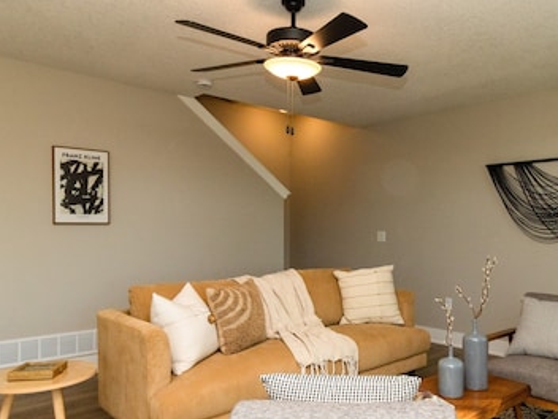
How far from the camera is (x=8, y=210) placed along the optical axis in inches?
163

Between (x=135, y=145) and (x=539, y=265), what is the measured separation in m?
3.98

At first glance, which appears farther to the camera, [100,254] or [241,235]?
[241,235]

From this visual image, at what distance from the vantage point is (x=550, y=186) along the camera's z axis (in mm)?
3983

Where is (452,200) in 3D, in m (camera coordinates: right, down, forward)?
(1.88, -0.09, 4.85)

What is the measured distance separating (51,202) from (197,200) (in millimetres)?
1323

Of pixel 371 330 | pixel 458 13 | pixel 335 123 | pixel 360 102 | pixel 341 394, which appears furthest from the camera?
pixel 335 123

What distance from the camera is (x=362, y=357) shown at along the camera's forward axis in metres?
3.02

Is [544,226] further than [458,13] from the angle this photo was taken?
Yes

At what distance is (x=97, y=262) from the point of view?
4504 mm

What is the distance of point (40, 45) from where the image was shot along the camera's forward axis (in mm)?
3826

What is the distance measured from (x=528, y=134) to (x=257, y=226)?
307 centimetres

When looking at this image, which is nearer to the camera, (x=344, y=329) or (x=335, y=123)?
(x=344, y=329)

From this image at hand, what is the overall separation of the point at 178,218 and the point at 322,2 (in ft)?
9.19

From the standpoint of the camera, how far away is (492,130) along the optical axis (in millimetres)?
4535

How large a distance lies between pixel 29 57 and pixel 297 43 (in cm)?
257

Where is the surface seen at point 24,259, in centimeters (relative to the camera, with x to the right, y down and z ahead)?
(-201, 43, 417)

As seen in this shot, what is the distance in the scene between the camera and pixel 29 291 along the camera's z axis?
417 cm

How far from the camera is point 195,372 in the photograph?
2517mm

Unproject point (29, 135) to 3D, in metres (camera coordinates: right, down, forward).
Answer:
(-1.97, -0.57, 4.26)

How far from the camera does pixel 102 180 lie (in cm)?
454

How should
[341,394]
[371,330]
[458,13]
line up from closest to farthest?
[341,394] → [458,13] → [371,330]

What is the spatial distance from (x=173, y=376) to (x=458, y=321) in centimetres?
326
